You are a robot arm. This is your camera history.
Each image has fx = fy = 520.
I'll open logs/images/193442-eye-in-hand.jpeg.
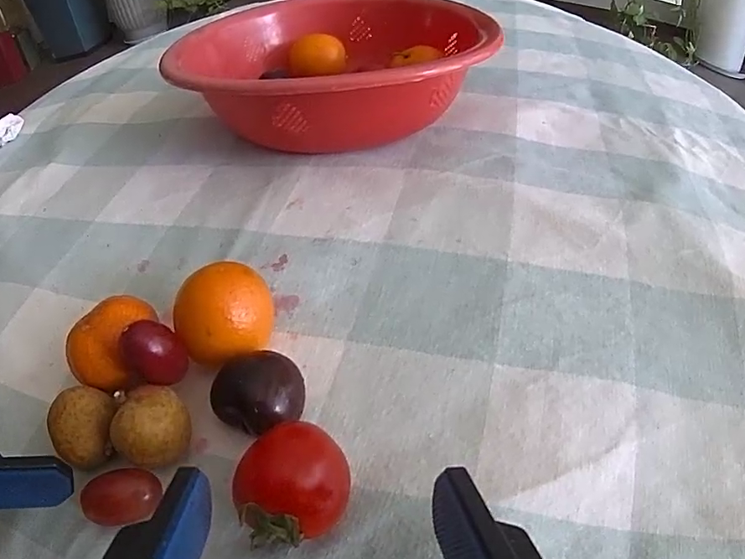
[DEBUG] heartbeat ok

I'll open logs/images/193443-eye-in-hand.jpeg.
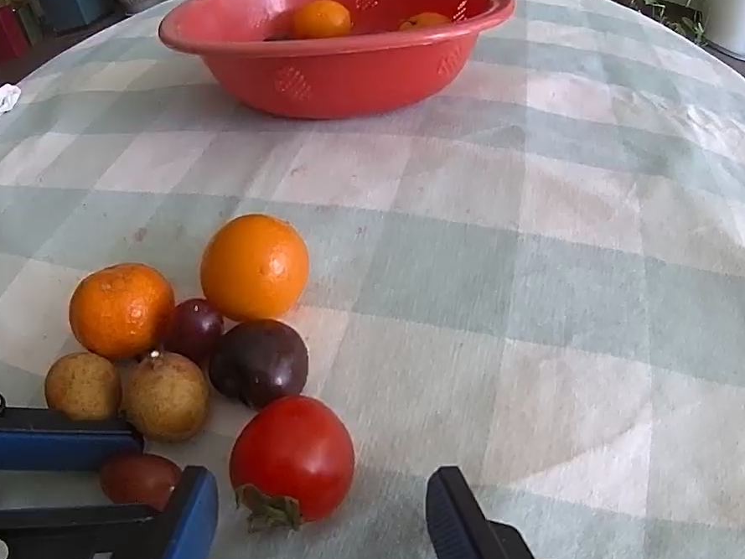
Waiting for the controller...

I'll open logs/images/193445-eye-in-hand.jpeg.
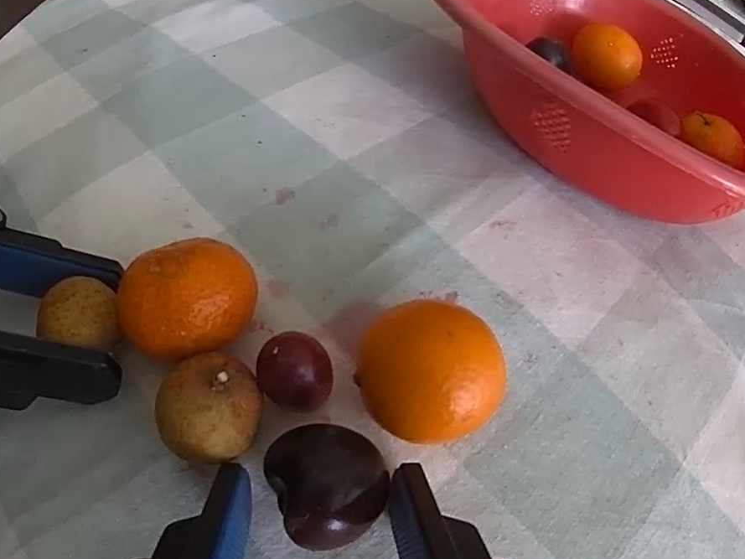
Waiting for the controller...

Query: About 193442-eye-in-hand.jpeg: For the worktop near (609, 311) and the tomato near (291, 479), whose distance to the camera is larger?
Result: The worktop sits farther back.
